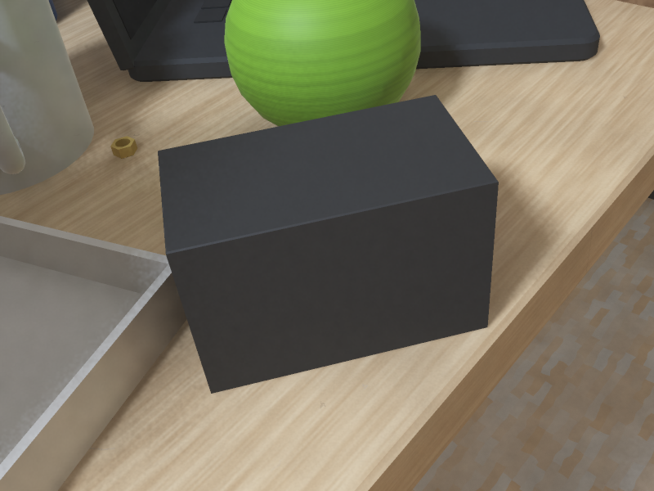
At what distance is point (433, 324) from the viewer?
0.714 ft

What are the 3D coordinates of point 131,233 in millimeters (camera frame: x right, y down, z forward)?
(-76, -5, 279)

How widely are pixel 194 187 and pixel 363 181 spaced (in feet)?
0.15

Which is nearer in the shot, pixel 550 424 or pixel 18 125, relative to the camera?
pixel 18 125

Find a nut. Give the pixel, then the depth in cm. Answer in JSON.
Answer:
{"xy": [123, 147], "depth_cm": 31.7}

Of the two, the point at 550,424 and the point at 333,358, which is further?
the point at 550,424

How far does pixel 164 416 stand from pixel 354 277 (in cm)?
7.1

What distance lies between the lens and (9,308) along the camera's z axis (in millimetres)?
248

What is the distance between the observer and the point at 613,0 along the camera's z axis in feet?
1.30

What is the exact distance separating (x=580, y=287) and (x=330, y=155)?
1.27 metres

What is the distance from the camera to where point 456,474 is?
1.10 m

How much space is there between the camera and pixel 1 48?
27.6 cm

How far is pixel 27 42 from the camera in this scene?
285mm

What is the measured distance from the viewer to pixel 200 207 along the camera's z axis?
19.1 cm

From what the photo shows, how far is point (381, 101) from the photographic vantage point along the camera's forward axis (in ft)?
0.94

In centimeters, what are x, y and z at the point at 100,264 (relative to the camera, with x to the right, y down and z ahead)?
(-7.8, 0.7, 24.6)

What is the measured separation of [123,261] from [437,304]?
0.346 feet
